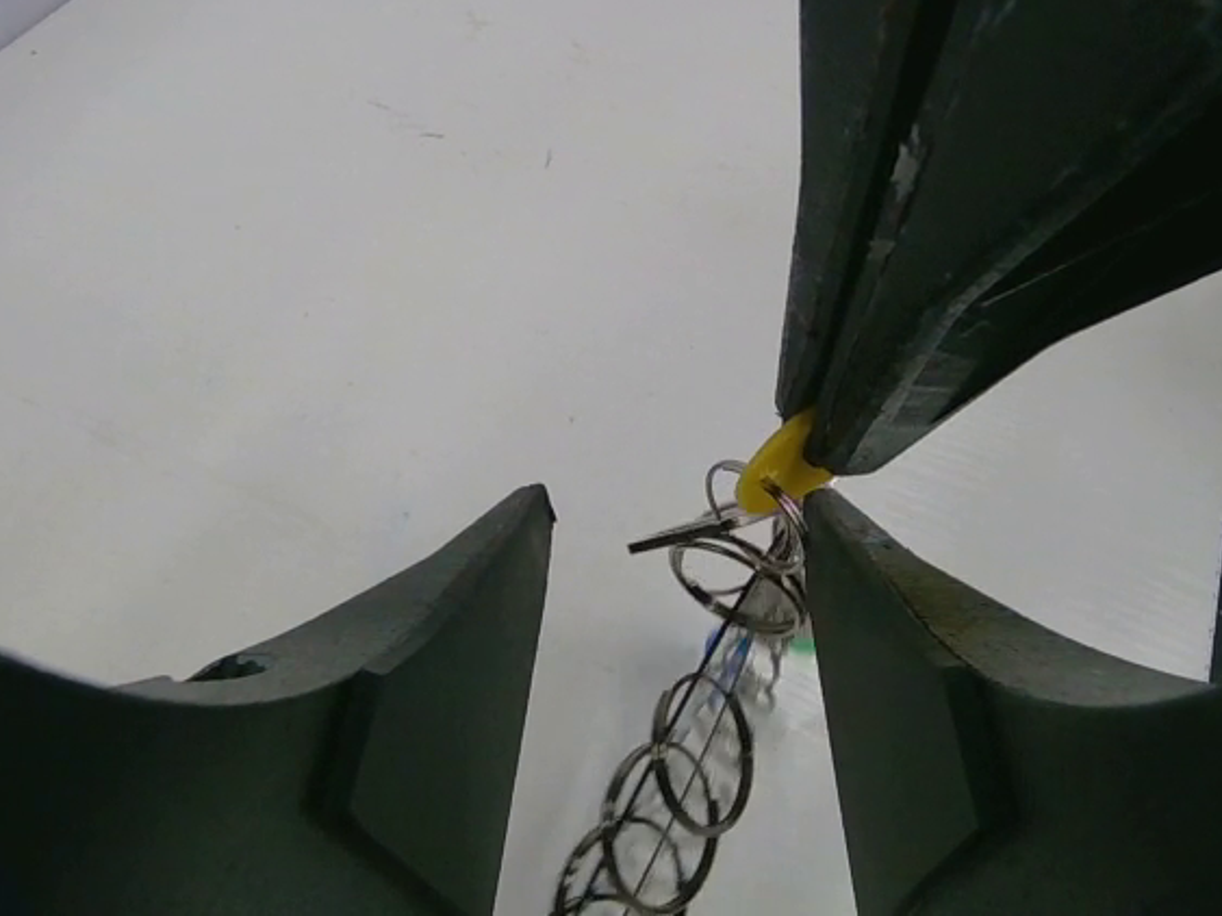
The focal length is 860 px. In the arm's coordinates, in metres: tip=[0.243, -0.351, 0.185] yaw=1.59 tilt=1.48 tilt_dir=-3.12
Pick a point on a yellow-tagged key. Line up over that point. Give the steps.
Yellow-tagged key: pixel (780, 465)
Spot straight below the gripper: (674, 748)
Error right in the image ≈ 0.018 m
Error up in the image ≈ -0.010 m (as if seen from straight overhead; perspective puts the point's pixel above the landing spot)
Image right, in the arm's axes = (cos(yaw), sin(yaw)) = (cos(1.59), sin(1.59)) = (-0.019, 1.000)
Image up, in the arm's axes = (-sin(yaw), cos(yaw)) = (-1.000, -0.019)
Move = error right × image right + error up × image up = 0.018 × (-0.019, 1.000) + (-0.010) × (-1.000, -0.019) = (0.010, 0.018) m
New position = tip + move = (0.243, -0.351) + (0.010, 0.018) = (0.253, -0.333) m
Length of the move = √(0.010² + 0.018²) = 0.021 m
Lined up before the move (within 0.02 m)? 0.021 ≥ 0.02, so no
